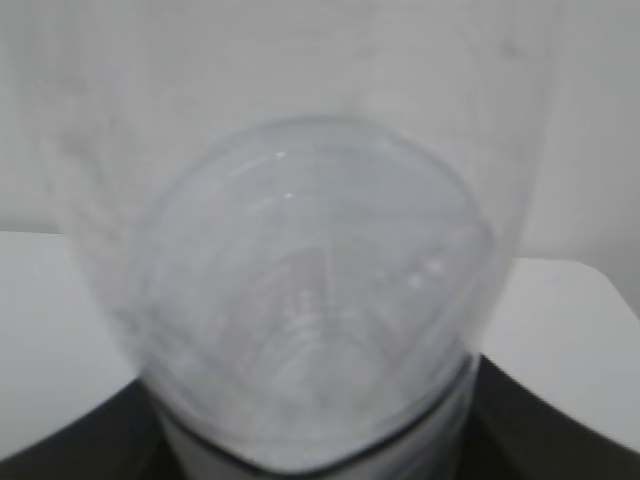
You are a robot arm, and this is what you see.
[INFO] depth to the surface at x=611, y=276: 48.7 centimeters.
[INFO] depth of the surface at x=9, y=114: 43.7 centimeters.
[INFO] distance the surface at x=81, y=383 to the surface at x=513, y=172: 37.8 centimeters.
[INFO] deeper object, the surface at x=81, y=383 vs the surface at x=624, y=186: The surface at x=624, y=186.
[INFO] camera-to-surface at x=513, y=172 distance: 43.7 centimeters.
